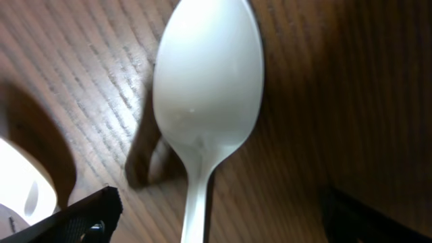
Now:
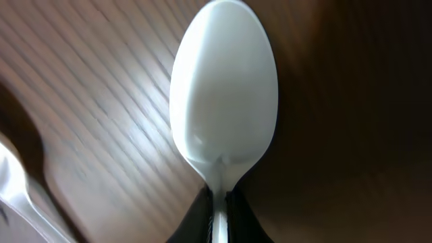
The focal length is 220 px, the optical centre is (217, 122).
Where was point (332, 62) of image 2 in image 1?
[347, 172]
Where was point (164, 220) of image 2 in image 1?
out of view
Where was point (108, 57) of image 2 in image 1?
[163, 129]
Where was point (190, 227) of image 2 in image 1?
on the gripper
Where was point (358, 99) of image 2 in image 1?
[359, 200]
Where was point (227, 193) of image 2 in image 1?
on the gripper
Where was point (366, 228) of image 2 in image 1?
out of view
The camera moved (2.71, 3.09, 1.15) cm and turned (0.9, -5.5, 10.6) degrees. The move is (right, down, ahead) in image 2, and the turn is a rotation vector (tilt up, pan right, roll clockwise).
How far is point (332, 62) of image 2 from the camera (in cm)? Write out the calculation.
Same point in image 1: (347, 172)
Lens distortion: small
Corrected for the turn = (347, 172) rotated by (-0.9, 5.5, -10.6) degrees = (386, 151)
Shift in y = 151 − 62 = 89 px
Pixels from centre = 151 − 122 = 29 px
Depth = (focal length × move down − pixels from centre × move ahead) ÷ shift = (220 × 3.09 − 29 × 1.15) ÷ 89 = (679.8 − 33.35) ÷ 89 = 646.45 ÷ 89 = 7.3 cm
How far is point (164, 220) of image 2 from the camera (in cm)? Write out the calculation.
Same point in image 1: out of view, so can't triangulate
Depth ≈ 11.2 cm
